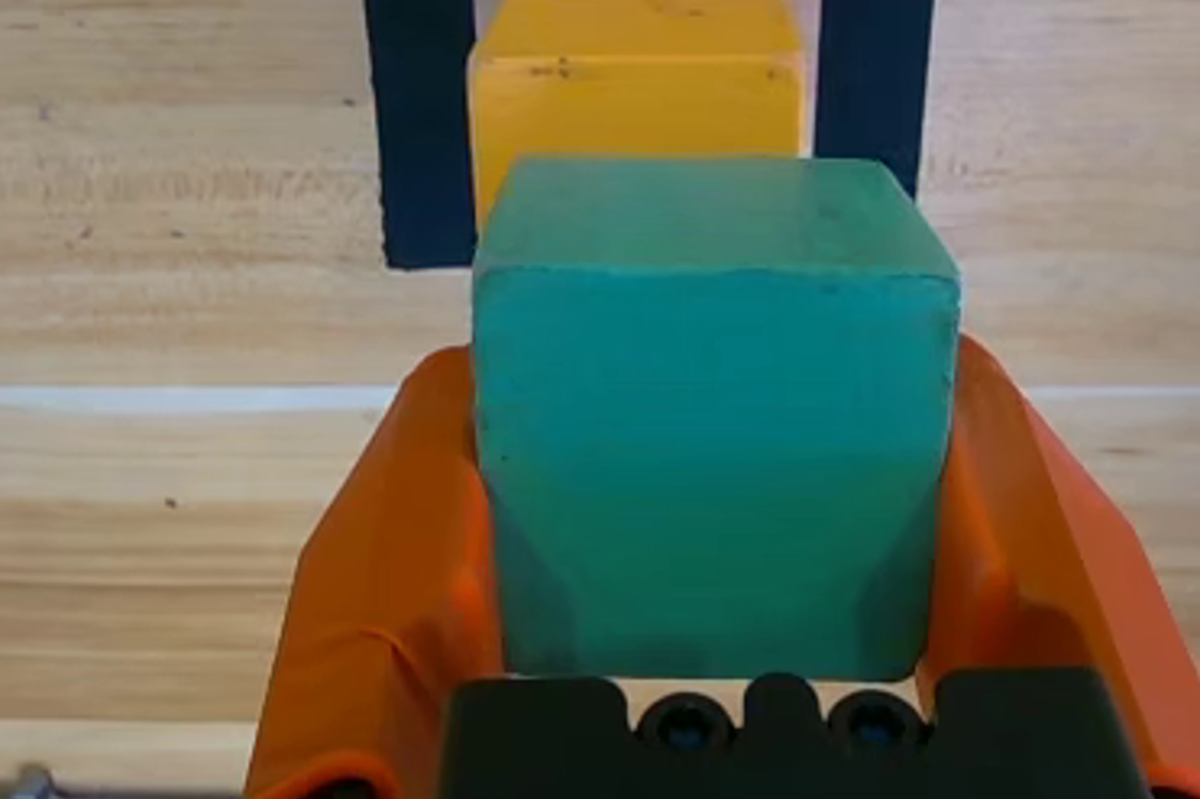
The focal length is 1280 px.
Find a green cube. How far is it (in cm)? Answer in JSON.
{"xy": [716, 341], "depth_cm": 11.0}
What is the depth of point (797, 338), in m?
0.110
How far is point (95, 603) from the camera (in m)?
0.291
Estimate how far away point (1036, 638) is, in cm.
10.1
